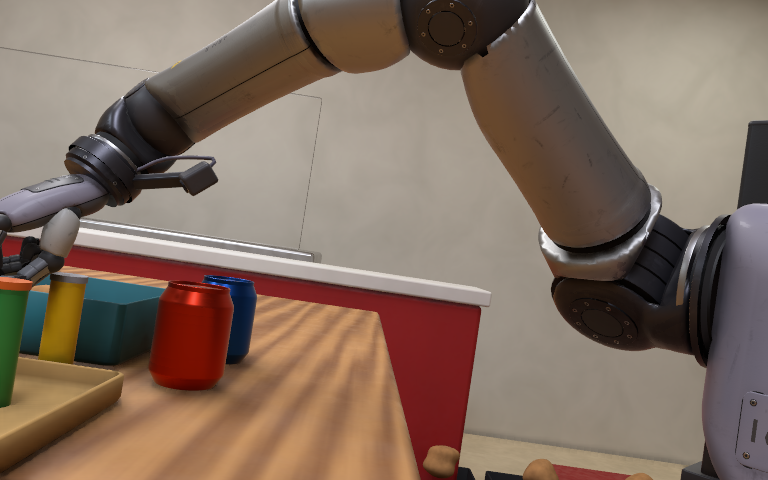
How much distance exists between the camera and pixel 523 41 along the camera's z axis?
0.41m

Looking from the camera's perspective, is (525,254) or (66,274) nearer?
(66,274)

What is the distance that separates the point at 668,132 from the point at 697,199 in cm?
44.6

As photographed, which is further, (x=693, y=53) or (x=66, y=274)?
(x=693, y=53)

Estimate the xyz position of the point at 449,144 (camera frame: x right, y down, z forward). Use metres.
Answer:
(0.396, -0.577, 3.917)

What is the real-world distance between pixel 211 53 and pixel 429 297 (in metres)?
2.02

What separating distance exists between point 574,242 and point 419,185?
342.9 cm

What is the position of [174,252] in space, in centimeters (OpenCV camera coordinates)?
(-78.8, 4.7, 243.7)

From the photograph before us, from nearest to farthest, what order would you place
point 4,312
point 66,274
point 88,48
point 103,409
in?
point 4,312 → point 103,409 → point 66,274 → point 88,48

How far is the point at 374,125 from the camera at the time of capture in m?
3.90

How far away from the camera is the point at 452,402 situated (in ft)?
8.14

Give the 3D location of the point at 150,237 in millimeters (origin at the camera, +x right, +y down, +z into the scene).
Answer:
(-1047, -11, 2905)

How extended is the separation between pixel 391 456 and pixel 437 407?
2083 mm

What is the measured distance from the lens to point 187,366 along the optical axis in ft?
1.81

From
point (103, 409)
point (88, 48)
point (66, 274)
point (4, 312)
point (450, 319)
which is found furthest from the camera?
point (88, 48)

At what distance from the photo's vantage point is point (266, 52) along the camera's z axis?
0.47 meters

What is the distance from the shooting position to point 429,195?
3908 millimetres

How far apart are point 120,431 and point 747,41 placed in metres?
4.50

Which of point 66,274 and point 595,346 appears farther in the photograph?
point 595,346

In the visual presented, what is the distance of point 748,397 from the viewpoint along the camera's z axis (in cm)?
43.9

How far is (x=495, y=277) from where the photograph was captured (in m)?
3.91

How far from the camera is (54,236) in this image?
1.616ft

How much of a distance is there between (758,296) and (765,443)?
0.10 m
